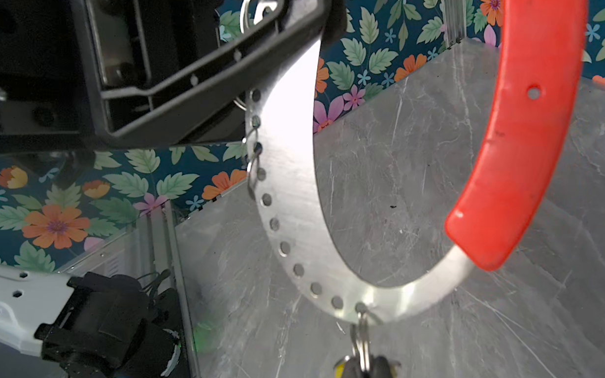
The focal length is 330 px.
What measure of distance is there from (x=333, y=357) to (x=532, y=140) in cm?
36.9

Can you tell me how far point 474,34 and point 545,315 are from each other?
63.1 centimetres

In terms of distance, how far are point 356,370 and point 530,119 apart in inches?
2.79

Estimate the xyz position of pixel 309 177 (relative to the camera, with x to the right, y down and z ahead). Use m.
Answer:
(0.003, -0.003, 0.105)

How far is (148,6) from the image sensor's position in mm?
116

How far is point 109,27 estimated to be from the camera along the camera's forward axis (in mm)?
113

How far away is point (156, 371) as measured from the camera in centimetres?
43.6

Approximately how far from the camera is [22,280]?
37.6cm

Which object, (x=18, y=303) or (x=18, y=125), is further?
(x=18, y=303)

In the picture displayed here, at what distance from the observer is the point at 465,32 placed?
72.8 cm

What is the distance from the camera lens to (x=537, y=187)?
0.066m

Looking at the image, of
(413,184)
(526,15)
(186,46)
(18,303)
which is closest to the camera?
(526,15)

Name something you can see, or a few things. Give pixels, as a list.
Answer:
- keyring (288,185)

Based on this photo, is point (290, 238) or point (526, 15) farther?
point (290, 238)

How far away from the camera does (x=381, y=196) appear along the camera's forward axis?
50.2cm

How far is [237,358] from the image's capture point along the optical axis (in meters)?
0.435

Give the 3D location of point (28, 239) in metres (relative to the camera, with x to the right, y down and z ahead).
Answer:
(-0.458, 0.080, 0.675)

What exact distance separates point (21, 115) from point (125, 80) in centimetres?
2.8
